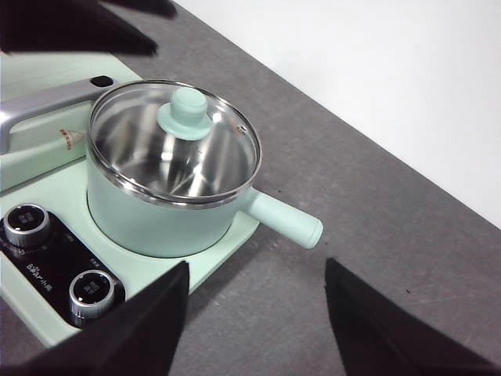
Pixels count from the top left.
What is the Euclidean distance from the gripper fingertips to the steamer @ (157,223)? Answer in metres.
0.195 m from the fingertips.
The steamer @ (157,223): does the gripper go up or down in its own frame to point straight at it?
Go down.
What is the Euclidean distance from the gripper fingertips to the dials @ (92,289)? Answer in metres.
0.211 m from the fingertips.
